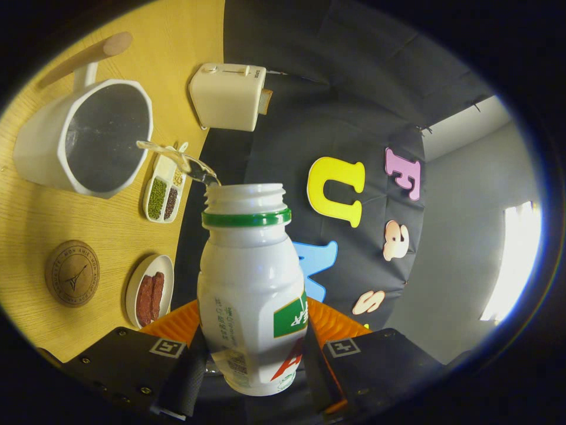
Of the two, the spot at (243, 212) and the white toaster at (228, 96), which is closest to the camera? The spot at (243, 212)
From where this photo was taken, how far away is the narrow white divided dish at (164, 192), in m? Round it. About 0.31 m
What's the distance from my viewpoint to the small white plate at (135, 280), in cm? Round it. About 20 cm
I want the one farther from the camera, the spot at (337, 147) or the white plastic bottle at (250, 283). The spot at (337, 147)
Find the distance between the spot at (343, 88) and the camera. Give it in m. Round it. About 0.86 m
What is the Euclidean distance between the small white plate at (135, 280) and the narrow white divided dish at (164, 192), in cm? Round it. About 19 cm
